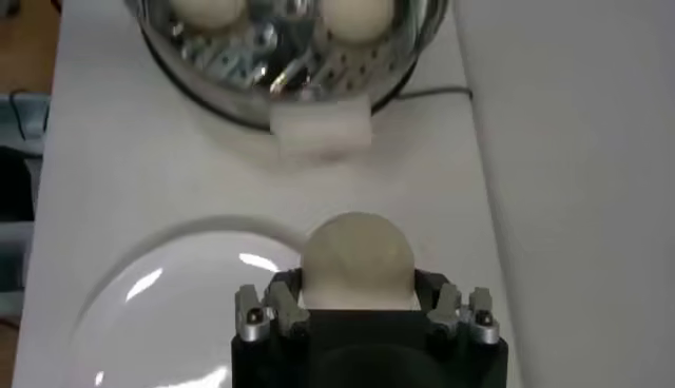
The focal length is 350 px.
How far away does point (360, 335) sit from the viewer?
147mm

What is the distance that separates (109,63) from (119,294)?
0.311 metres

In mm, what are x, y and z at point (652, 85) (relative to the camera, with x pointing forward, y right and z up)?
(295, 264, 95)

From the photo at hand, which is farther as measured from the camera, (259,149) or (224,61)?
(259,149)

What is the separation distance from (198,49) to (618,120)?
1.328 feet

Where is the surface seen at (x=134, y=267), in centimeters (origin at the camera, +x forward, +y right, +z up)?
(39.2, -23.3, -7.8)

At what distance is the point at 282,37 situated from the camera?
0.357 metres

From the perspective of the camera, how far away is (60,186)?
422 millimetres

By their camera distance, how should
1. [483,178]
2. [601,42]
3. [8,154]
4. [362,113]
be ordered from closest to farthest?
1. [362,113]
2. [601,42]
3. [483,178]
4. [8,154]

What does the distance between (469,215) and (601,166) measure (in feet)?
0.598

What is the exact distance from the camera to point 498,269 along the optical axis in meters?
0.486

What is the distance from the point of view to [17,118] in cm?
96.3

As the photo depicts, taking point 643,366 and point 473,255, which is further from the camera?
point 473,255

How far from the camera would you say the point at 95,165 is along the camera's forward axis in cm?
43.5

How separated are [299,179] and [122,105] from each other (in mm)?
252

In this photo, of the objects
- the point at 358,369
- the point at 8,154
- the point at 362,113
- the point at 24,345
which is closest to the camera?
the point at 358,369

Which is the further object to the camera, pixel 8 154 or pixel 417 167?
pixel 8 154

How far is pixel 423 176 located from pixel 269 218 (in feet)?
0.737

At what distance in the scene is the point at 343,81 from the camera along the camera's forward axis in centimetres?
35.6

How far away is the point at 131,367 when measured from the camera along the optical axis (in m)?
0.381

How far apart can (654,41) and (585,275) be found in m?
0.226

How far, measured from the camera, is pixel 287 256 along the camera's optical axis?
42.6 centimetres

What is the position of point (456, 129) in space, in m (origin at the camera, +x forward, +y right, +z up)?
(0.532, 0.175, 0.105)
